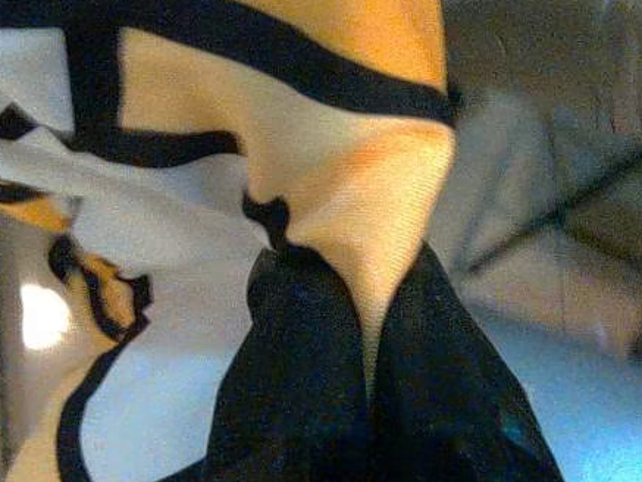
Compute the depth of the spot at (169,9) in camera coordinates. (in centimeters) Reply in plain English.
Roughly 8.1 centimeters from the viewpoint.
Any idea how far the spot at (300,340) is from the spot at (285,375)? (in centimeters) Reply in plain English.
Best guess: 0.4 centimeters.
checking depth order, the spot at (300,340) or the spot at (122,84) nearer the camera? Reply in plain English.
That would be the spot at (300,340).
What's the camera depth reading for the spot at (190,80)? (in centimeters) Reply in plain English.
Close to 8.7 centimeters.
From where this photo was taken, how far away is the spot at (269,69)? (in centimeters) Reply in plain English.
Close to 7.8 centimeters.
